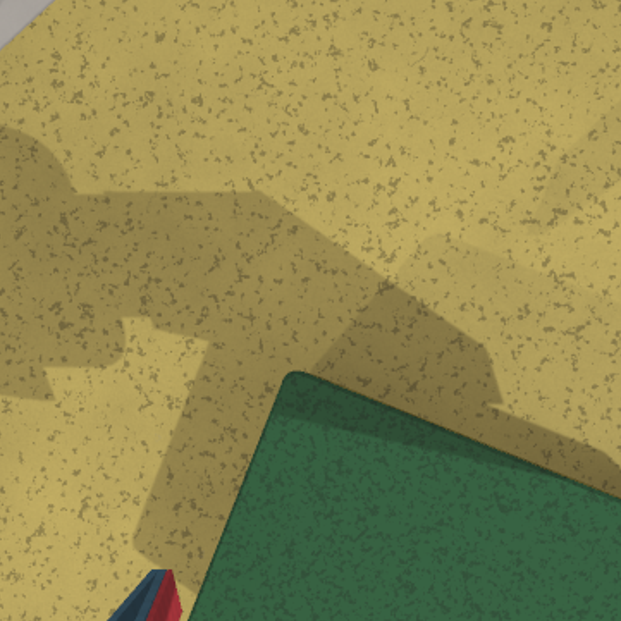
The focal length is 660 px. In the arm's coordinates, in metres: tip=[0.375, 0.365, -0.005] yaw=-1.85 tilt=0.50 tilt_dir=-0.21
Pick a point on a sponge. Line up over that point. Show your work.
Sponge: pixel (449, 589)
Where the gripper would land: (443, 550)
Offset right in the image: about 0.002 m
Offset up in the image: about -0.010 m
Image right, in the arm's axes = (cos(yaw), sin(yaw)) = (cos(-1.85), sin(-1.85)) = (-0.276, -0.961)
Image up, in the arm's axes = (-sin(yaw), cos(yaw)) = (0.961, -0.276)
Move = offset right * image right + offset up * image up = 0.002 * (-0.276, -0.961) + (-0.010) * (0.961, -0.276) = (-0.010, 0.001) m
Target = tip + move = (0.375, 0.365) + (-0.010, 0.001) = (0.365, 0.366) m
Length of the move = sqrt((-0.010)^2 + 0.001^2) = 0.010 m
Already lined up (within 0.02 m)? 0.010 < 0.02, so yes
